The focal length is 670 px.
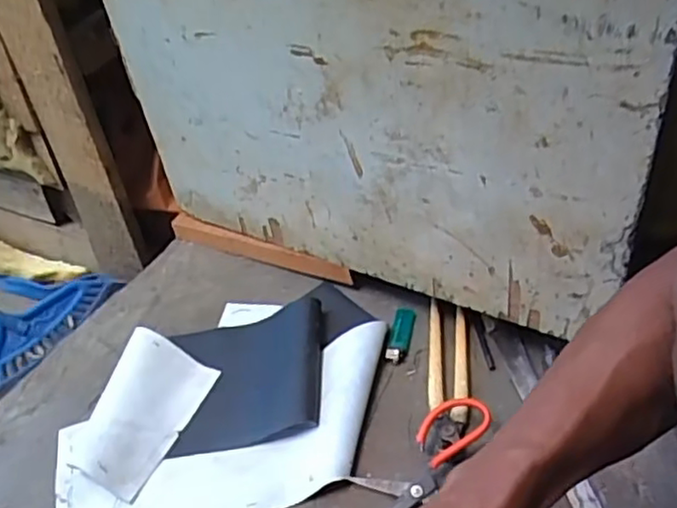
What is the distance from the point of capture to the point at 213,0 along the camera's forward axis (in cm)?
68.4

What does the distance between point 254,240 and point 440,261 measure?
0.28m

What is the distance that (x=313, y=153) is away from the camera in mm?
743

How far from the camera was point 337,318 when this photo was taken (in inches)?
32.63

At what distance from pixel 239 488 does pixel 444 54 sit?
0.46 m

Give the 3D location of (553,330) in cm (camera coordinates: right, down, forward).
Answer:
(23.2, 8.2, 72.1)

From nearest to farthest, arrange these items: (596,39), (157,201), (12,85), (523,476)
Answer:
(523,476) < (596,39) < (12,85) < (157,201)

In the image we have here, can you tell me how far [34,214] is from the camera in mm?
1093

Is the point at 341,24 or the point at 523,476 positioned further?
the point at 341,24

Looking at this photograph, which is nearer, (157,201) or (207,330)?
(207,330)

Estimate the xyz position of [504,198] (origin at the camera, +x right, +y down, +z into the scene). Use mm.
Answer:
(159, -54, 641)

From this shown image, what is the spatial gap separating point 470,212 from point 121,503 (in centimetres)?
45.6

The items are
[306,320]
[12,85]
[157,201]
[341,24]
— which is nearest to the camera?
[341,24]

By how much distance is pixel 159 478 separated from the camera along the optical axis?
68.6 cm

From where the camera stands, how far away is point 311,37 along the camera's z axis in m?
0.64

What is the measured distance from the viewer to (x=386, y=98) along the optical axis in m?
0.64

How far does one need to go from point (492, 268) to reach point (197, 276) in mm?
406

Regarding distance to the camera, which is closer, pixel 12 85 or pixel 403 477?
pixel 403 477

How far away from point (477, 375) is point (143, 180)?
0.57 m

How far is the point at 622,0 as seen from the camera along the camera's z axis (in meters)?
0.48

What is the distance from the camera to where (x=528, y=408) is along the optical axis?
399 millimetres

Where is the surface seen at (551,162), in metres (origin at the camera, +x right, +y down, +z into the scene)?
(0.188, -0.081, 0.588)

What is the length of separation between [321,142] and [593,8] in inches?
12.53
